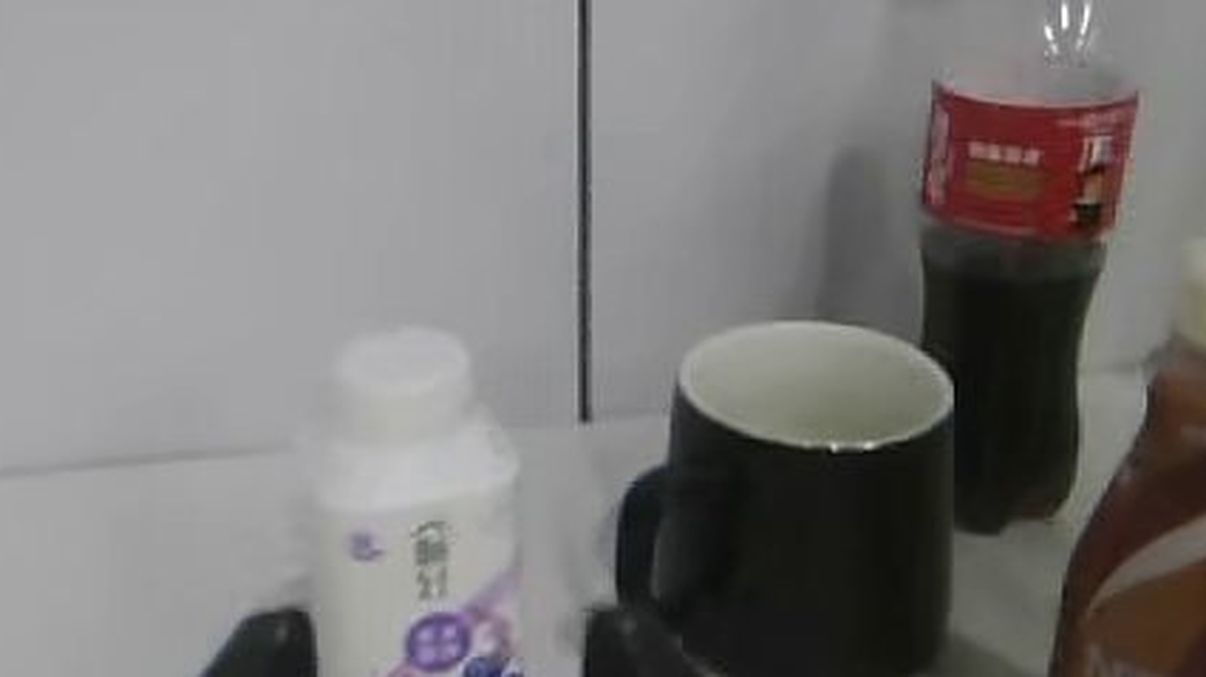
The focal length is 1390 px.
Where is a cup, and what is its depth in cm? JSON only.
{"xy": [791, 528], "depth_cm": 40.1}
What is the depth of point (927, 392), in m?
0.42
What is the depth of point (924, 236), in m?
0.48
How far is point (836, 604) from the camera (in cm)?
40.8
